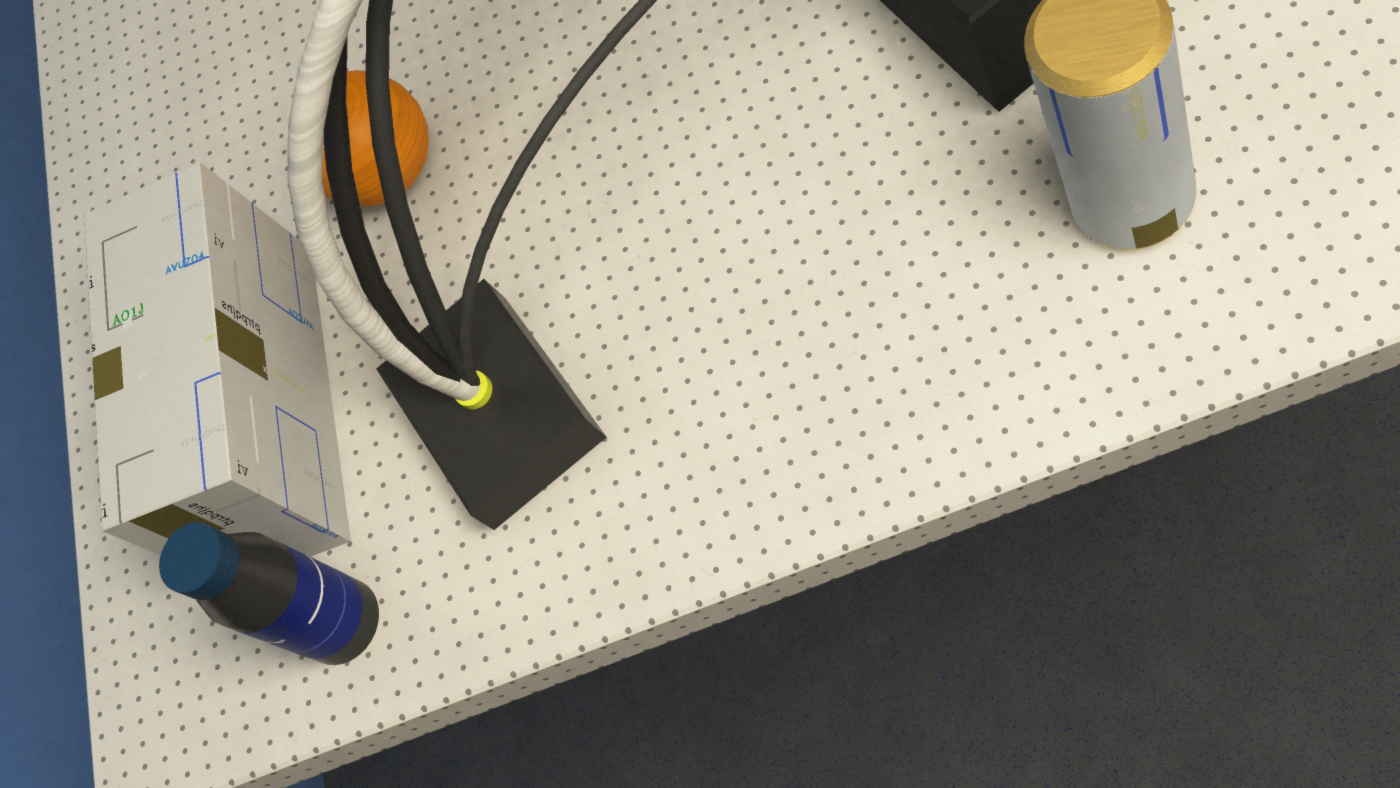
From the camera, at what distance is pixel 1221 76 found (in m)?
0.687

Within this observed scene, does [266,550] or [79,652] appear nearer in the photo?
[266,550]

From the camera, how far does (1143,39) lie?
0.555 meters

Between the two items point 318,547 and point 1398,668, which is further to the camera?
point 1398,668

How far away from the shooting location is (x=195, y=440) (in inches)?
27.04

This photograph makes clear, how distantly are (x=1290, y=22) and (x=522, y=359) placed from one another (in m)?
0.376

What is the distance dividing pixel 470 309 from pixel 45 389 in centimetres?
89.4

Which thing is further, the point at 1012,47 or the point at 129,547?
the point at 129,547

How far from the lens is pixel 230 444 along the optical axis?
68.3cm

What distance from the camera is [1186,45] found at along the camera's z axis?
0.698 metres

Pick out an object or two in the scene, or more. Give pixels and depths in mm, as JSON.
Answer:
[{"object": "can", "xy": [1115, 116], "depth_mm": 571}]

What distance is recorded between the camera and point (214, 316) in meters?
0.710

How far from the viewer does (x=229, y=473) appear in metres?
0.674

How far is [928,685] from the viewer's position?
143.2 cm

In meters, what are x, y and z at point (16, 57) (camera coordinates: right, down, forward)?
(-0.702, -0.346, 1.599)

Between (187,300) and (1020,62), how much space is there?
39.5 centimetres

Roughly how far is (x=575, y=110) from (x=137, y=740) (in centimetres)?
38.2

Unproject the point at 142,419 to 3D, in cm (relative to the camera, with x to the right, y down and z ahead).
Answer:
(-25.1, 1.2, 70.2)
